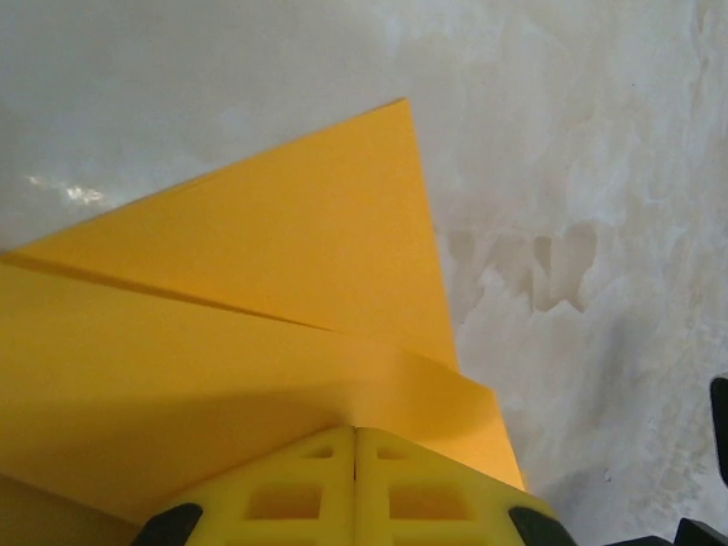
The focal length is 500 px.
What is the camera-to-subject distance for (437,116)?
9.3cm

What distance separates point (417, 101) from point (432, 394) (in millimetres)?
60

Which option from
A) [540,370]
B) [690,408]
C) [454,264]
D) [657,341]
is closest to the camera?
[454,264]

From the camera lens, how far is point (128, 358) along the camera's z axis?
0.062 meters

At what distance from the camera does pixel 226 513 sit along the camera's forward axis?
0.062 metres

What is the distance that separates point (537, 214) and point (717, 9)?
13.1 centimetres

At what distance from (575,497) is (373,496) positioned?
0.165m

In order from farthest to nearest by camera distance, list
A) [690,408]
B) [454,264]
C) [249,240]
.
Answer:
[690,408]
[454,264]
[249,240]

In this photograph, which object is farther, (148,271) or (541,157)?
(541,157)

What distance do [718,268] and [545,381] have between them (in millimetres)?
191

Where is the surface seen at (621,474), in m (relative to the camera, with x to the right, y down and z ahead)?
(0.121, 0.095, 0.235)

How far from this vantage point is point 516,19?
0.103m

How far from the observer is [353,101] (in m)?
0.078

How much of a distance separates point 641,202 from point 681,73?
0.155 feet

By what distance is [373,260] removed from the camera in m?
0.089

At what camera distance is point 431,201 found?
9.7 centimetres

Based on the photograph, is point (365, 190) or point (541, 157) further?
point (541, 157)

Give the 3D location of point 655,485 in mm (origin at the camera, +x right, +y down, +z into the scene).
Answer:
(171, 125, 293)

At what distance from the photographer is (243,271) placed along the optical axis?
7.1 centimetres

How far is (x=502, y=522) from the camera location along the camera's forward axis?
6.1cm

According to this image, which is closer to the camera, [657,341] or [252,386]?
[252,386]

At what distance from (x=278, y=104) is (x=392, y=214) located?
30 mm

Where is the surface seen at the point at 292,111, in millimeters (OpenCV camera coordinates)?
(-10, -23, 72)
